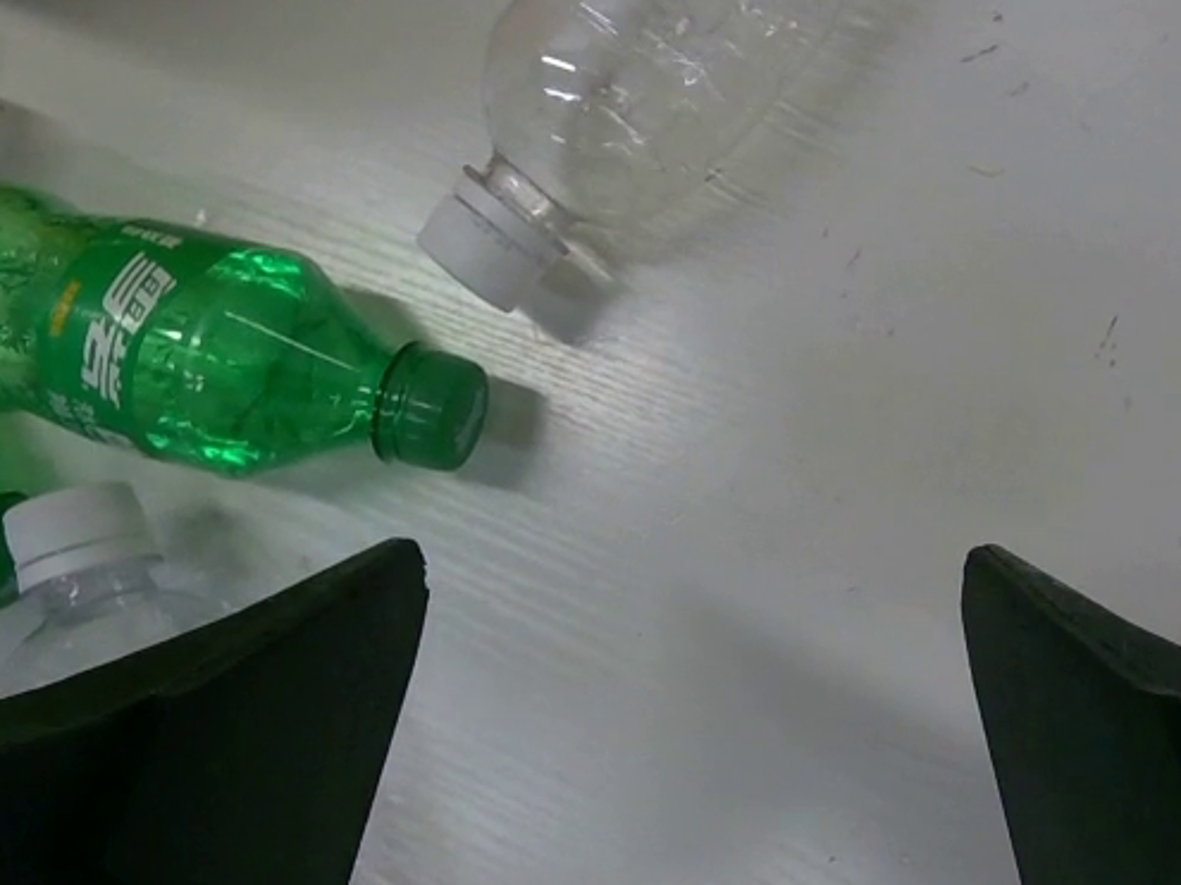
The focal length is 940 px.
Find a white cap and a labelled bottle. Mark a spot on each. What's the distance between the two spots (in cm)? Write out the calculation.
White cap: at (65, 533), depth: about 23.0 cm
Labelled bottle: at (182, 344), depth: about 21.7 cm
Gap across the image: about 5.9 cm
Depth gap = 23.0 - 21.7 = 1.3 cm
Straight-line distance = sqrt(gap across the image^2 + depth gap^2) = sqrt(5.9^2 + 1.3^2) = 6.0 cm
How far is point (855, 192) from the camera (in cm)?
25.6
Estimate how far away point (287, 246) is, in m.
0.275
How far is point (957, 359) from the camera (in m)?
0.250
